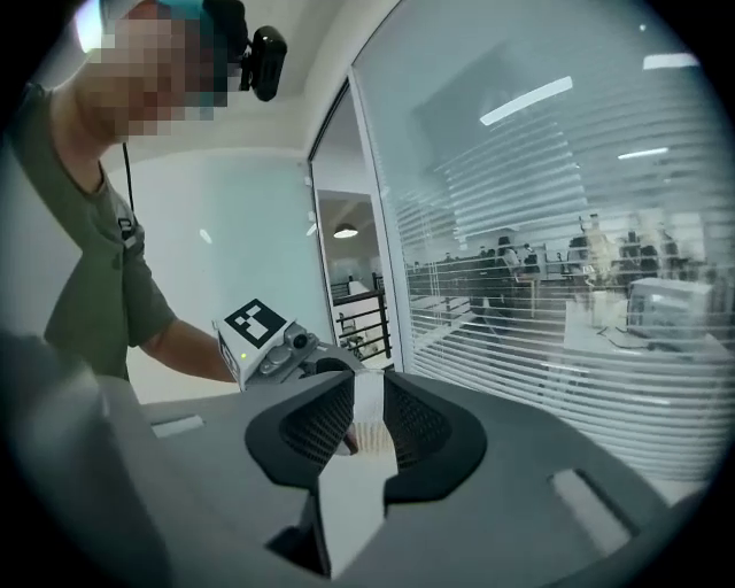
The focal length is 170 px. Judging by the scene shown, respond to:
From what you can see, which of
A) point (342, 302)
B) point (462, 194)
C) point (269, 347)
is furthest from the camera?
point (342, 302)

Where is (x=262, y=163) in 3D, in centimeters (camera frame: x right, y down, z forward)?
(-90.3, -105.3, 115.8)

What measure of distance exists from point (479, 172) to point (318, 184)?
1.548 metres

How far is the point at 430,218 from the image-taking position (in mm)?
444

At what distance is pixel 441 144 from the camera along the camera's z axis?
1.150 feet

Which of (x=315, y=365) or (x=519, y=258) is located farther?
(x=519, y=258)

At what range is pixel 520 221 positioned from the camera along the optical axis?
10.19 inches

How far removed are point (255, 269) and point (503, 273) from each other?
4.710 ft

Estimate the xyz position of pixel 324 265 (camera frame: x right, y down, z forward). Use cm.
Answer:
(-37.0, -17.8, 143.5)

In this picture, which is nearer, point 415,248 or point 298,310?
point 415,248

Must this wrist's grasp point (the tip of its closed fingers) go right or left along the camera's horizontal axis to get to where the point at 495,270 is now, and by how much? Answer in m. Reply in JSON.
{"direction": "right", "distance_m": 0.283}

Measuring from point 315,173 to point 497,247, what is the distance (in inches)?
63.49

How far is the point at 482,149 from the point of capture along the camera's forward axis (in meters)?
0.275

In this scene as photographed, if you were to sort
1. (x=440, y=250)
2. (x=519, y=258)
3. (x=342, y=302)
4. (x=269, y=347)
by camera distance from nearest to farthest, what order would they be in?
(x=269, y=347)
(x=519, y=258)
(x=440, y=250)
(x=342, y=302)

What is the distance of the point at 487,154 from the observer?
27.1 cm

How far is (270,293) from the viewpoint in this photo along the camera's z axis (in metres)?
1.231

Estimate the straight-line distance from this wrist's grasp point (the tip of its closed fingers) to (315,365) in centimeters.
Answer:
10.8

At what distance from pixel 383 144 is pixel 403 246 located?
38.9 cm

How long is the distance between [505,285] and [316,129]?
1547 millimetres

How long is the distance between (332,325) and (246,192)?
132.7cm

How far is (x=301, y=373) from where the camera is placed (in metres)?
0.172

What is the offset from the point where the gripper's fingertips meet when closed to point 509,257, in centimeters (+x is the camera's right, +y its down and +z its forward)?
(29.5, -11.2, 18.8)

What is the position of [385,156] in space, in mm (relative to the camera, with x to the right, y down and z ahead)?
(61, -462, 528)

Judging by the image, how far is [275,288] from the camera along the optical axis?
1.248 metres

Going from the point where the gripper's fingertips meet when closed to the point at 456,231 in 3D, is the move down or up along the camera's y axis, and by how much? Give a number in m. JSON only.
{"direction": "up", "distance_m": 0.189}

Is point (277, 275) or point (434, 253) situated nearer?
point (434, 253)

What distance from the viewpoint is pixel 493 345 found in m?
0.349
